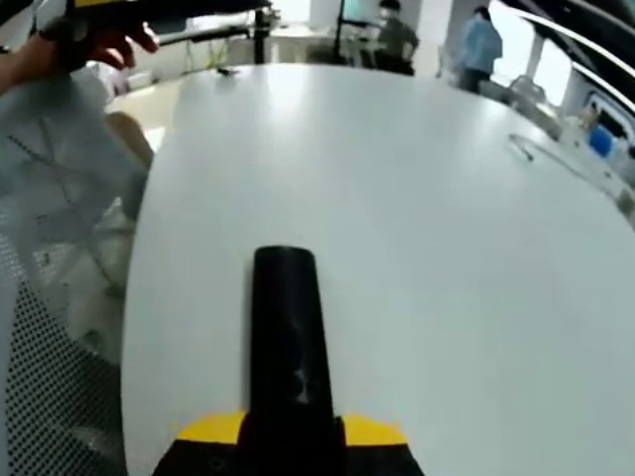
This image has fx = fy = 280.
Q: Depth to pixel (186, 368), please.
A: about 119 mm
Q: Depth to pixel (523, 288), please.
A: about 187 mm
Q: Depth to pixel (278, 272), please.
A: about 136 mm
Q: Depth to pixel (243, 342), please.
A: about 134 mm
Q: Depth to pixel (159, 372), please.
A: about 114 mm
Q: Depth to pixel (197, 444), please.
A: about 66 mm
